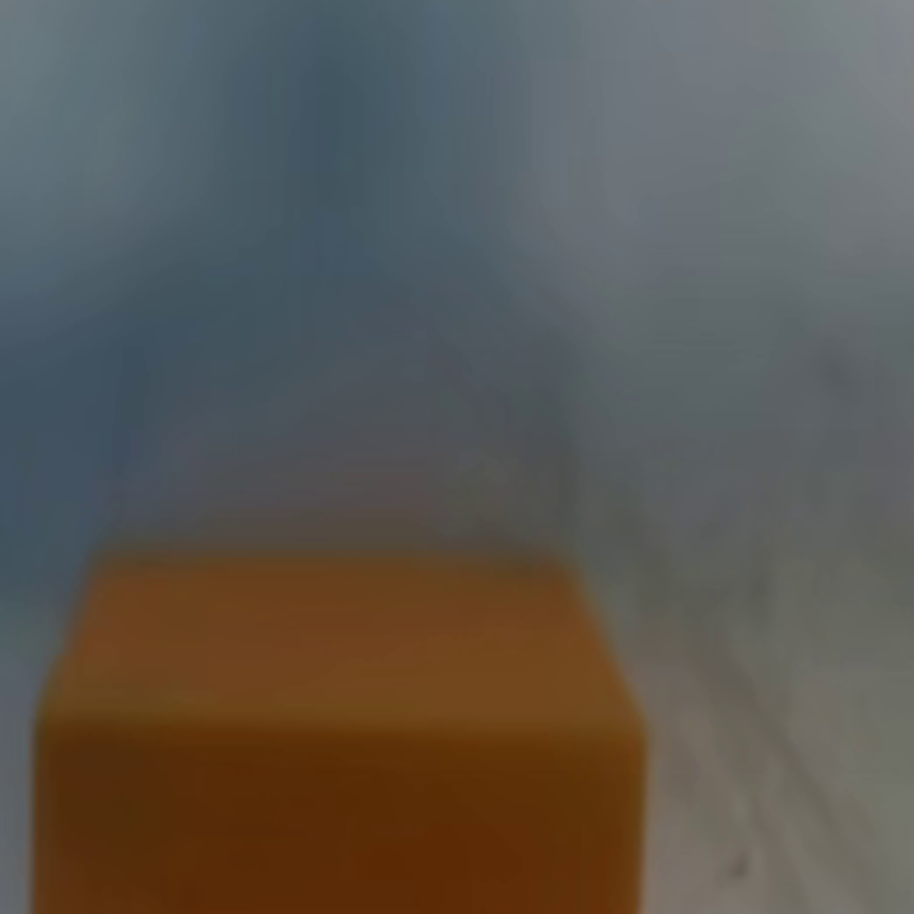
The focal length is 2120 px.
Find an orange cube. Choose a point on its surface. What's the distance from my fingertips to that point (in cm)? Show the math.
Where the fingertips would meet: at (280, 905), depth ≈ 12.4 cm
Orange cube: at (337, 786), depth ≈ 13.9 cm
Forward = object depth − fingertip depth = 13.9 − 12.4 = 1.5 cm
Right of the fingertips ≈ 0.4 cm
Down from the fingertips ≈ -0.4 cm
Straight-line distance = √(forward² + right² + down²) = √(1.5² + 0.4² + (-0.4)²) = 1.6 cm
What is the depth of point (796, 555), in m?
0.179
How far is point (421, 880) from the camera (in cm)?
14.0
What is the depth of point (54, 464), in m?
0.180
